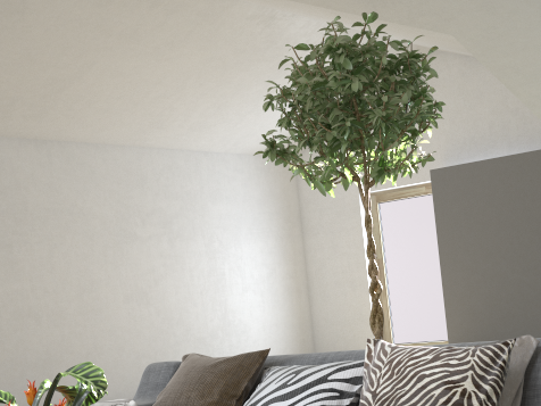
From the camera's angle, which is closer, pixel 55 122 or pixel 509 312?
pixel 55 122

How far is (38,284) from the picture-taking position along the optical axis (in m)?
10.2

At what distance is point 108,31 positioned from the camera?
9196 millimetres

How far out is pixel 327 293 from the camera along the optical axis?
1311 centimetres

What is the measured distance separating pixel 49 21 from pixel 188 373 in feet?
18.0

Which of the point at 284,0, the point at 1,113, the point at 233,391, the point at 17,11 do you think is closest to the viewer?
the point at 233,391

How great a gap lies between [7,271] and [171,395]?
6455mm

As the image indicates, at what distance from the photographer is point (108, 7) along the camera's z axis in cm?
887

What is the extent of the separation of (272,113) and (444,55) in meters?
2.17

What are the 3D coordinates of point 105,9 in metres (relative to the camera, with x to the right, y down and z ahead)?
(-1.38, -1.63, 8.88)

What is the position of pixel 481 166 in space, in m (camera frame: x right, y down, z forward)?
(2.38, -0.41, 11.27)

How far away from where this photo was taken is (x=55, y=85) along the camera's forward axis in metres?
9.70

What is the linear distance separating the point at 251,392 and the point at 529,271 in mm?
7562

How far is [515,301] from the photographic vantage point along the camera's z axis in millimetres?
10967

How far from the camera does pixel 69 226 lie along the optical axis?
1062 cm

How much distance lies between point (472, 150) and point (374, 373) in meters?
8.89

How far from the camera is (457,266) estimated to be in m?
11.5

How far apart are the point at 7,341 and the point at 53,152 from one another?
78.5 inches

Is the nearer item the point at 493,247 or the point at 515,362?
the point at 515,362

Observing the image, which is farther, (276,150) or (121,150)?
(121,150)

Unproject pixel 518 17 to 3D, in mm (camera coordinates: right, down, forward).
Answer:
(1811, -1352, 7307)

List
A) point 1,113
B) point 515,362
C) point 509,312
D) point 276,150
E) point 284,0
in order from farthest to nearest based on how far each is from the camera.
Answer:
point 509,312, point 1,113, point 284,0, point 276,150, point 515,362

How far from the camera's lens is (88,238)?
10776mm
